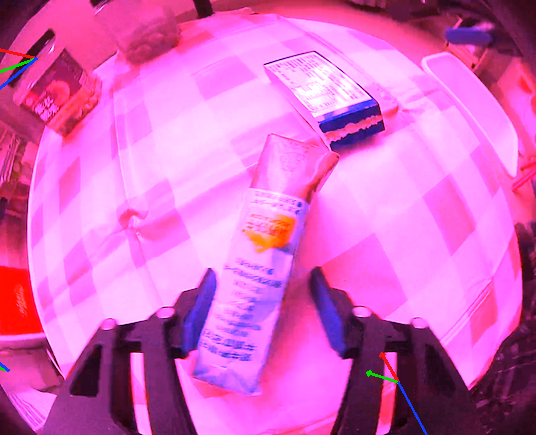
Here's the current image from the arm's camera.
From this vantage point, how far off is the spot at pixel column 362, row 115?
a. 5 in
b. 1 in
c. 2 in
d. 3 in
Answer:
a.
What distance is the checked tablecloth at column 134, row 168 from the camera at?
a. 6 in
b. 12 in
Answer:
a.
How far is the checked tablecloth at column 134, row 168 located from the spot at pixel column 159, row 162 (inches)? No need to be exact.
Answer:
1 in.
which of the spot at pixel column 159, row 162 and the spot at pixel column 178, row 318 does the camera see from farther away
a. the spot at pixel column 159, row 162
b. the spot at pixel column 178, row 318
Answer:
a.
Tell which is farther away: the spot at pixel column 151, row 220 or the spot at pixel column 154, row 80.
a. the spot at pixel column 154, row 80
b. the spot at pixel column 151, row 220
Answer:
a.
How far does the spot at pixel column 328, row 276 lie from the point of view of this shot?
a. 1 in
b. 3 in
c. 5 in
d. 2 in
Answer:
c.
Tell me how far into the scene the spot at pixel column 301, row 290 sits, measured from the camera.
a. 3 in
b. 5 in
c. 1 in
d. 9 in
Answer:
b.
